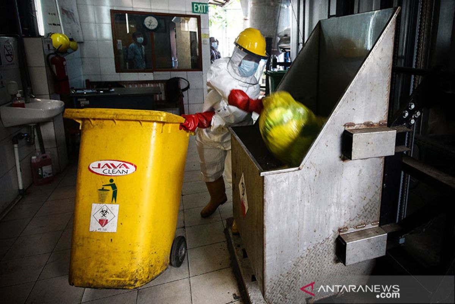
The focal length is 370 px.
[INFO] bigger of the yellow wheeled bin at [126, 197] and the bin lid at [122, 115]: yellow wheeled bin
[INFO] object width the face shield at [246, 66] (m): 0.22
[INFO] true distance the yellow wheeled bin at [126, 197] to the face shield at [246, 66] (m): 1.29
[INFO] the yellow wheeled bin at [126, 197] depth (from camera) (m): 2.18
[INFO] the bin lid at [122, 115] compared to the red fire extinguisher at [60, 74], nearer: bin lid
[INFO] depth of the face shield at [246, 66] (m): 2.74
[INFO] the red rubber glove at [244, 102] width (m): 0.11
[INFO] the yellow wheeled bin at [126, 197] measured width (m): 0.62
